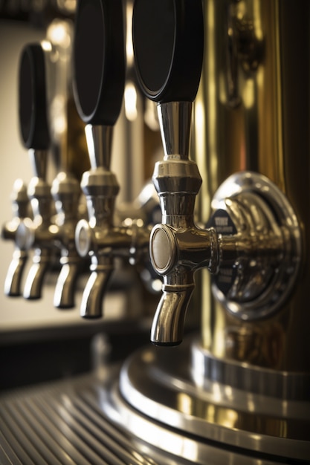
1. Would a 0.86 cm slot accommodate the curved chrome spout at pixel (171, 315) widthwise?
No
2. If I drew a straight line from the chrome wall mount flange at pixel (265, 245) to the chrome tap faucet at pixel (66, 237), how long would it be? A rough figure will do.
18 cm
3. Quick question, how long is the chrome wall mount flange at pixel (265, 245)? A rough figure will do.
11 cm
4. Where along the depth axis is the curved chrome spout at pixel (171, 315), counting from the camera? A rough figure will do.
56 cm
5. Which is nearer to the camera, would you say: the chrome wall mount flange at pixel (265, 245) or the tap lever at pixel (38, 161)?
The chrome wall mount flange
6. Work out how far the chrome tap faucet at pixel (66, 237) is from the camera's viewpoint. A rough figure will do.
72 cm
